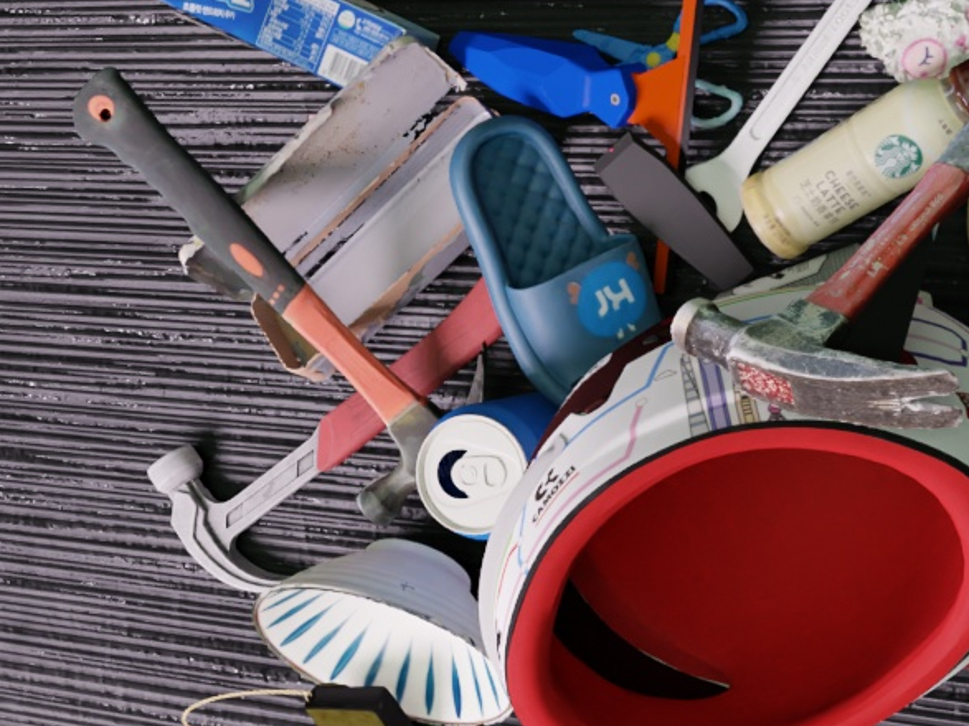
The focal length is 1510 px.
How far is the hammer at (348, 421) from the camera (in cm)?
102.9
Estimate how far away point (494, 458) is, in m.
0.889
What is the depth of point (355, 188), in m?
0.935
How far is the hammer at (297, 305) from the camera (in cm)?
95.7
